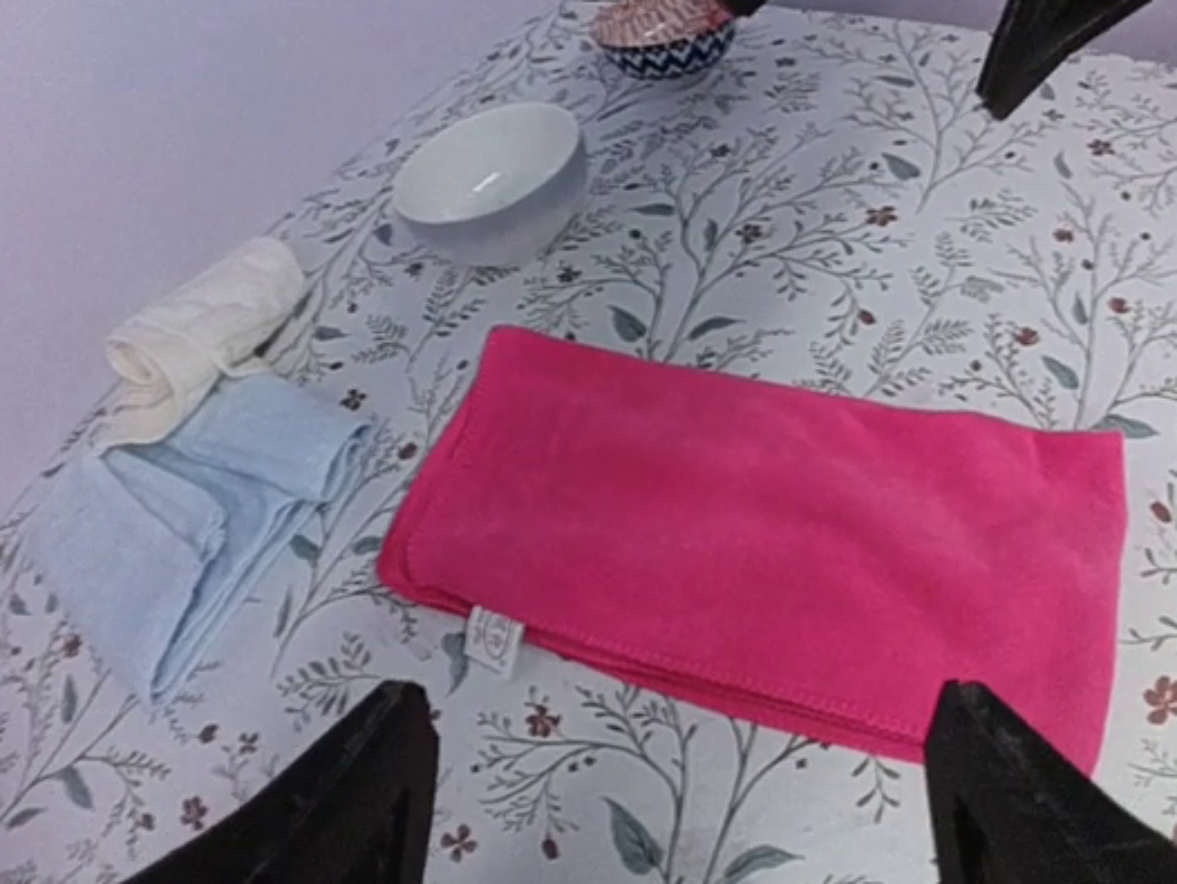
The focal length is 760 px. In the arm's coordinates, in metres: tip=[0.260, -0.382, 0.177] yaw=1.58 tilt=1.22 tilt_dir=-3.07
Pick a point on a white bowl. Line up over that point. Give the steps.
White bowl: at (491, 173)
Where the gripper would land: (769, 850)
Gap right in the picture ~ -0.146 m
Gap up in the picture ~ 0.371 m
Picture right, in the arm's axes = (cos(yaw), sin(yaw)) = (cos(1.58), sin(1.58)) = (-0.009, 1.000)
Picture up, in the arm's axes = (-sin(yaw), cos(yaw)) = (-1.000, -0.009)
Move = gap right * picture right + gap up * picture up = -0.146 * (-0.009, 1.000) + 0.371 * (-1.000, -0.009) = (-0.370, -0.149) m
Target = tip + move = (0.260, -0.382) + (-0.370, -0.149) = (-0.110, -0.531) m
Distance to move = sqrt((-0.370)**2 + (-0.149)**2) = 0.399 m
Lined up before the move (within 0.02 m)? 0.399 >= 0.02, so no
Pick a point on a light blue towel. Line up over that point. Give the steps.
Light blue towel: at (193, 520)
Where the gripper would land: (769, 850)
Gap right in the picture ~ -0.277 m
Gap up in the picture ~ 0.134 m
Picture right, in the arm's axes = (cos(yaw), sin(yaw)) = (cos(1.58), sin(1.58)) = (-0.009, 1.000)
Picture up, in the arm's axes = (-sin(yaw), cos(yaw)) = (-1.000, -0.009)
Move = gap right * picture right + gap up * picture up = -0.277 * (-0.009, 1.000) + 0.134 * (-1.000, -0.009) = (-0.132, -0.278) m
Target = tip + move = (0.260, -0.382) + (-0.132, -0.278) = (0.128, -0.660) m
Distance to move = sqrt((-0.132)**2 + (-0.278)**2) = 0.308 m
Lined up before the move (within 0.02 m)? 0.308 >= 0.02, so no
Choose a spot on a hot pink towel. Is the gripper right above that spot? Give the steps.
Hot pink towel: at (755, 542)
Where the gripper would land: (769, 850)
Gap right in the picture ~ 0.001 m
Gap up in the picture ~ 0.118 m
Picture right, in the arm's axes = (cos(yaw), sin(yaw)) = (cos(1.58), sin(1.58)) = (-0.009, 1.000)
Picture up, in the arm's axes = (-sin(yaw), cos(yaw)) = (-1.000, -0.009)
Move = gap right * picture right + gap up * picture up = 0.001 * (-0.009, 1.000) + 0.118 * (-1.000, -0.009) = (-0.118, 0.000) m
Target = tip + move = (0.260, -0.382) + (-0.118, 0.000) = (0.142, -0.382) m
Distance to move = sqrt((-0.118)**2 + 0.000**2) = 0.118 m
Lined up (within 0.02 m)? 0.118 >= 0.02, so no
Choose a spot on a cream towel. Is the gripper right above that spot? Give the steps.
Cream towel: at (193, 327)
Where the gripper would land: (769, 850)
Gap right in the picture ~ -0.296 m
Gap up in the picture ~ 0.233 m
Picture right, in the arm's axes = (cos(yaw), sin(yaw)) = (cos(1.58), sin(1.58)) = (-0.009, 1.000)
Picture up, in the arm's axes = (-sin(yaw), cos(yaw)) = (-1.000, -0.009)
Move = gap right * picture right + gap up * picture up = -0.296 * (-0.009, 1.000) + 0.233 * (-1.000, -0.009) = (-0.230, -0.298) m
Target = tip + move = (0.260, -0.382) + (-0.230, -0.298) = (0.030, -0.680) m
Distance to move = sqrt((-0.230)**2 + (-0.298)**2) = 0.376 m
Lined up (within 0.02 m)? 0.376 >= 0.02, so no
